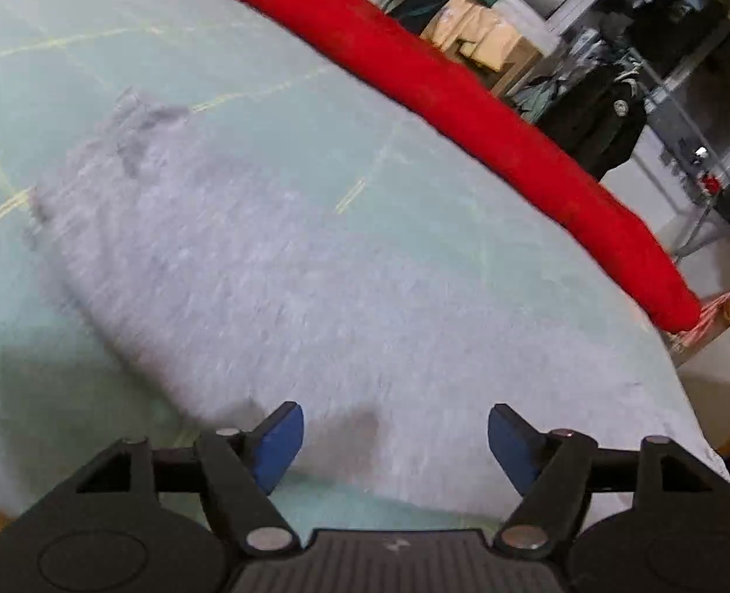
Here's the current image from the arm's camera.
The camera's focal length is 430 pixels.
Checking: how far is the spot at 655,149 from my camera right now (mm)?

around 2332 mm

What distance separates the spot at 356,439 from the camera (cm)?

around 21.9 cm

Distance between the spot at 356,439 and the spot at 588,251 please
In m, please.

around 0.956 m

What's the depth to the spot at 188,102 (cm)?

around 34.4 cm

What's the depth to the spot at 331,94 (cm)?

around 59.8 cm

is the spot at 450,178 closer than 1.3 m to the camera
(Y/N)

Y

